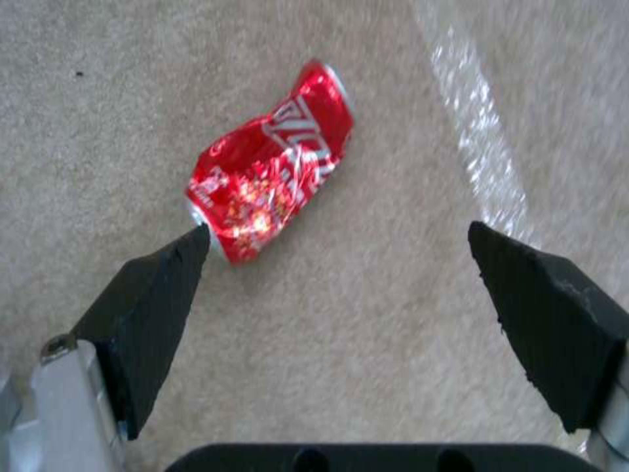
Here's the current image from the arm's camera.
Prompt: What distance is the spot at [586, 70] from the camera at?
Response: Around 11.7 in.

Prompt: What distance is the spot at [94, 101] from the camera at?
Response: Around 10.4 in.

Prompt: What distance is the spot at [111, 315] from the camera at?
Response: Around 3.0 in.

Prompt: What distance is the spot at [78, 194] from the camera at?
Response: Around 10.2 in.

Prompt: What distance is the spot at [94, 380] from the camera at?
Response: Around 2.6 in.

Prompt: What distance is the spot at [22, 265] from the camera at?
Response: Around 10.0 in.

